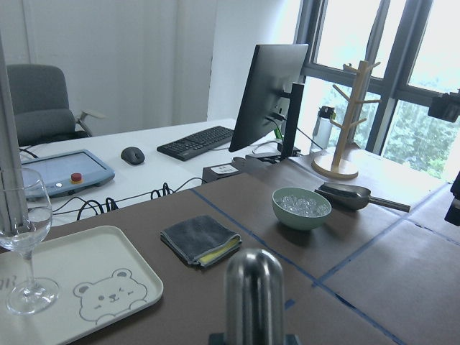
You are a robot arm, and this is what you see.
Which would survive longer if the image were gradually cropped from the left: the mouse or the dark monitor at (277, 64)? the dark monitor
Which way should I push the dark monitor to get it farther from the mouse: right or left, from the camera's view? right
